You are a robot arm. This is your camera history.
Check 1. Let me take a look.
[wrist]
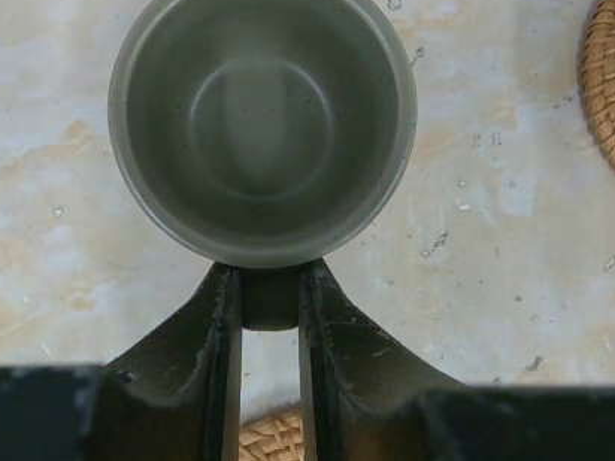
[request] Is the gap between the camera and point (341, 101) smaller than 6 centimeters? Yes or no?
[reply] No
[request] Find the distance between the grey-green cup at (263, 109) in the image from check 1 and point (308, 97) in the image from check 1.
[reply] 1.2 centimeters
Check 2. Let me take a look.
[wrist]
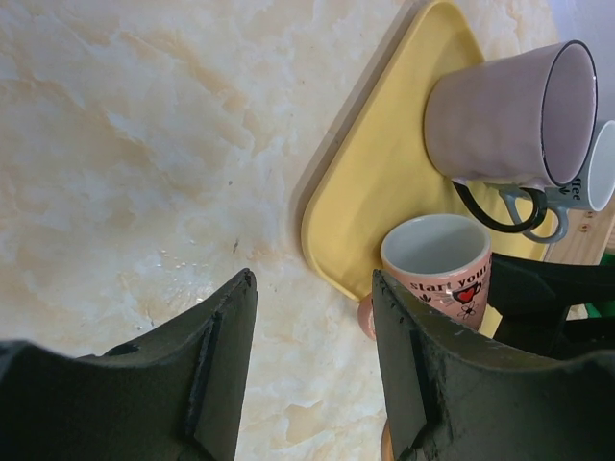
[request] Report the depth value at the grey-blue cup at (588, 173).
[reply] 26.4 centimeters
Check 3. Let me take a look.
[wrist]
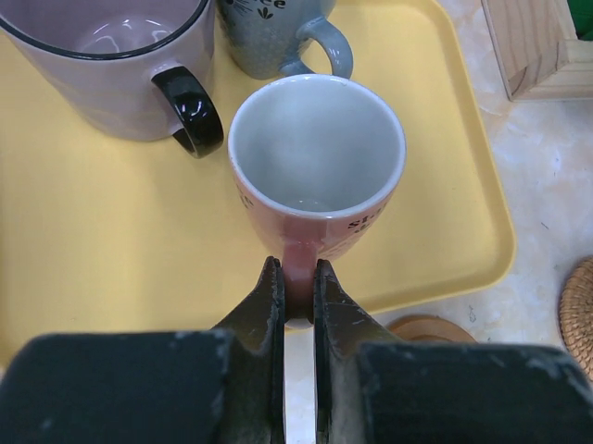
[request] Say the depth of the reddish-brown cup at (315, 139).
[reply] 17.1 centimeters
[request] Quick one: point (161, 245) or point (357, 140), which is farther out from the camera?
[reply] Point (161, 245)
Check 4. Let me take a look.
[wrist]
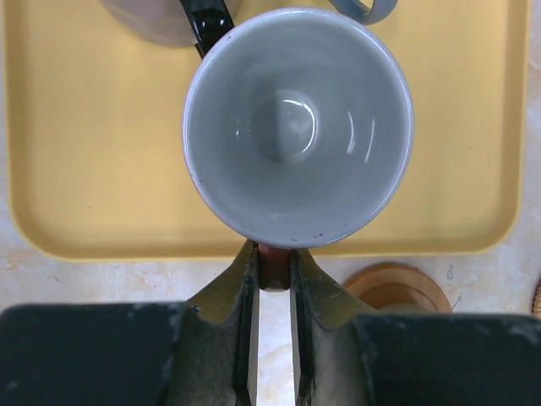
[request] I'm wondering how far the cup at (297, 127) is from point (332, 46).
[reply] 3.8 centimeters
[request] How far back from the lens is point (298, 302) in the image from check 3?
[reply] 12.8 centimeters
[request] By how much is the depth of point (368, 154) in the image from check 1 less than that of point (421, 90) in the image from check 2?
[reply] 13.7 centimeters
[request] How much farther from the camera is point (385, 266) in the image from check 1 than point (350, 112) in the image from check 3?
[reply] 3.5 centimeters
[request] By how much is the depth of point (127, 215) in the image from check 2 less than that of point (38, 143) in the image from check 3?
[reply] 3.5 centimeters
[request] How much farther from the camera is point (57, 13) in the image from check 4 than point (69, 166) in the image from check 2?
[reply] 3.2 centimeters
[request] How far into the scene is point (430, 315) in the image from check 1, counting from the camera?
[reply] 19.6 centimeters
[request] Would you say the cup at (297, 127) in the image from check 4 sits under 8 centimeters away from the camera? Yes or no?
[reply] No
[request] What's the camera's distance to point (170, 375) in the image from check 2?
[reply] 6.3 centimeters
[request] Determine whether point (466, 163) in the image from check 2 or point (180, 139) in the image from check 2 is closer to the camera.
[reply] Point (180, 139) in the image from check 2
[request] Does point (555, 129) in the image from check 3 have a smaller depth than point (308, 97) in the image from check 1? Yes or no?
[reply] No
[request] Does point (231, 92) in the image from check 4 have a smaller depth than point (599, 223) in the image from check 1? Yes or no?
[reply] Yes
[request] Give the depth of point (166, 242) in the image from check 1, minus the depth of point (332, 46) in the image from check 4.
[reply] 8.2 centimeters
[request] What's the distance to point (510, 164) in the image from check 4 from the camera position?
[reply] 21.6 centimeters
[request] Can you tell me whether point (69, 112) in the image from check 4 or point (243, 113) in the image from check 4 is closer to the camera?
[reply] Point (243, 113) in the image from check 4
